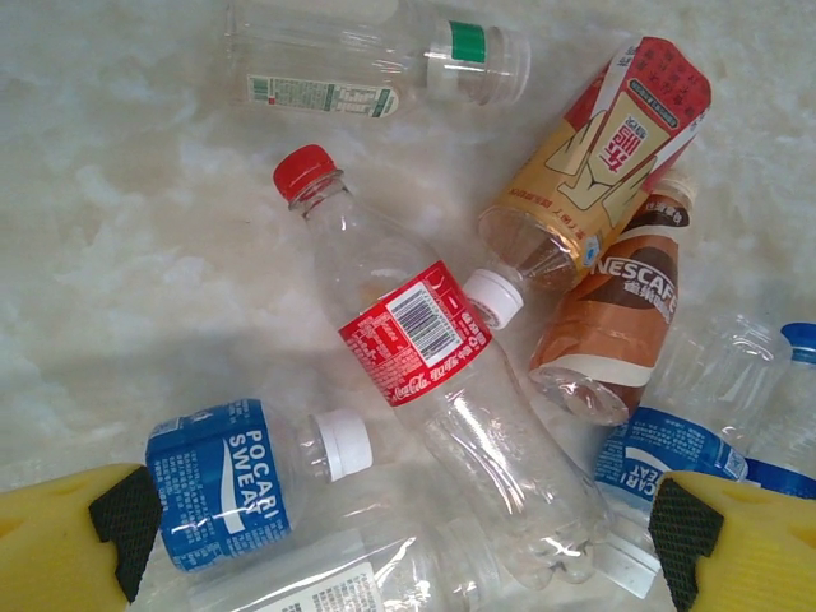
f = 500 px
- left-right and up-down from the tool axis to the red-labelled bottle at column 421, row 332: 0.3 in right, then 1.3 in down.
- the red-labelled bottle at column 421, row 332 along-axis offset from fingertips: 4.9 in.
